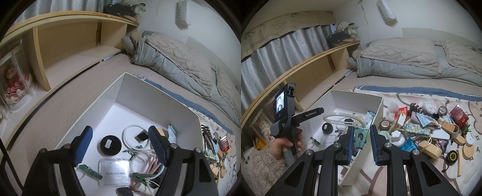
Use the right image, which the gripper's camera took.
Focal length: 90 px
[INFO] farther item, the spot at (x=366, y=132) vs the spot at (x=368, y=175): the spot at (x=368, y=175)
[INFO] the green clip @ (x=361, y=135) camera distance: 115mm
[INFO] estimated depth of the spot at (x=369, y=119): 368mm
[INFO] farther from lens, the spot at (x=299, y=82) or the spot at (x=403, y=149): the spot at (x=299, y=82)
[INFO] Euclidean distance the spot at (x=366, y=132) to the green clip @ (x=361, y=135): 7mm
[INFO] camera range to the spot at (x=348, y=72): 931mm
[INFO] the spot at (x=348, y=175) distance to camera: 156mm
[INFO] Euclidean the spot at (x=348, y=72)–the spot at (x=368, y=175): 912mm
